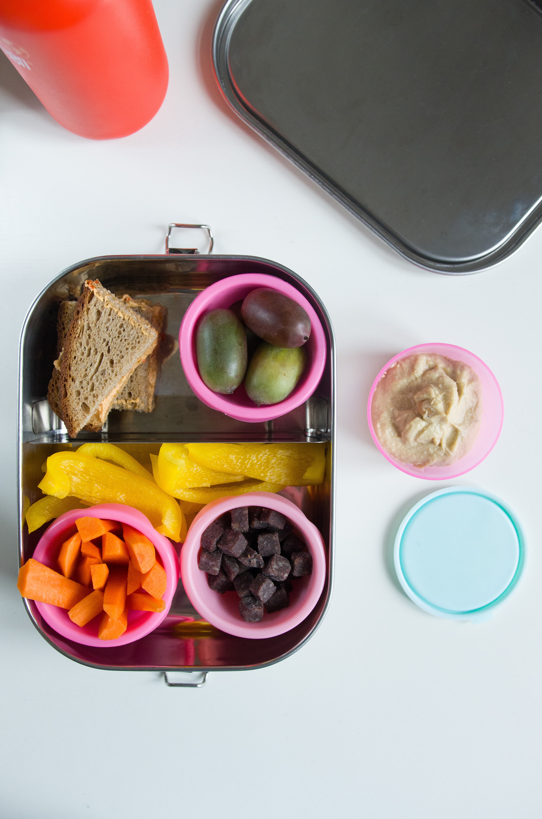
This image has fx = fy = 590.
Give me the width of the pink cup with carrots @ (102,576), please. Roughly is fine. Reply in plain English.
From the image, the width of the pink cup with carrots @ (102,576) is estimated at 74 millimeters.
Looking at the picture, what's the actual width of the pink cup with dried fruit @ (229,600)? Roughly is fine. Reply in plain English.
A gripper closing on the pink cup with dried fruit @ (229,600) needs an opening of about 69 millimeters.
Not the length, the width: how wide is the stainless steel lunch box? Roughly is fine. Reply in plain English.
The stainless steel lunch box has a width of 165 millimeters.
